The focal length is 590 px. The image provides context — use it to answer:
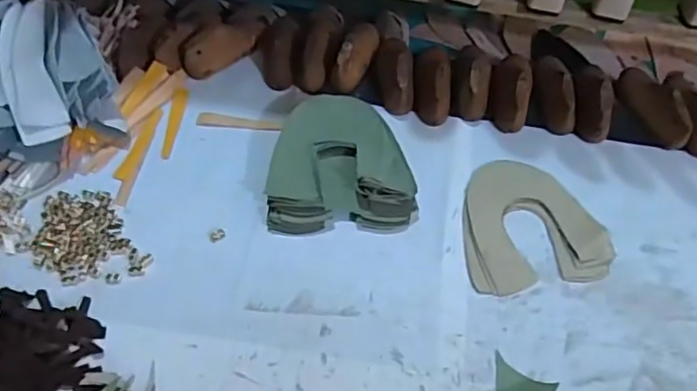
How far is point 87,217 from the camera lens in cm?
68.4

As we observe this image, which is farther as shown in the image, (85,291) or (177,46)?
(177,46)

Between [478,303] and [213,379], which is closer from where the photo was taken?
[213,379]

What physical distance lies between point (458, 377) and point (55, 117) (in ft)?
1.787

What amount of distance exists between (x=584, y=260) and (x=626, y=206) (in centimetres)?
10.2

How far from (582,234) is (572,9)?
311 millimetres

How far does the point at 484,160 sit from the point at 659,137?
234 millimetres

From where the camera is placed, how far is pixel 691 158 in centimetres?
78.0

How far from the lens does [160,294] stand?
635mm

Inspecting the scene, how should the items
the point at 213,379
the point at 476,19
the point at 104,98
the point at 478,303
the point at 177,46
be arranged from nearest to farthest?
the point at 213,379
the point at 478,303
the point at 104,98
the point at 177,46
the point at 476,19

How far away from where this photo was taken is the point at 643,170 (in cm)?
75.9

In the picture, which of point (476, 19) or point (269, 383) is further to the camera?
point (476, 19)

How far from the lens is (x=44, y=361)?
0.571 metres

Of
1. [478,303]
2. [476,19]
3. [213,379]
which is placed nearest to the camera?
[213,379]

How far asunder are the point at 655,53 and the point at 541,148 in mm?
516

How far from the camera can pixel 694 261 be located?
2.214ft

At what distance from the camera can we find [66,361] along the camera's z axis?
0.581 metres

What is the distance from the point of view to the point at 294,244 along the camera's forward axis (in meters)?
0.676

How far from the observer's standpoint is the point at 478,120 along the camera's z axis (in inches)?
31.33

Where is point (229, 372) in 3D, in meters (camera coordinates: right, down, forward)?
(-0.119, 0.178, 0.588)

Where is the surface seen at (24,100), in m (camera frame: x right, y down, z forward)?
(-0.372, -0.109, 0.671)

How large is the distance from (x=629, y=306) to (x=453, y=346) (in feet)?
0.671

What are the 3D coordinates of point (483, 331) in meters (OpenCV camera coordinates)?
(0.144, 0.145, 0.625)
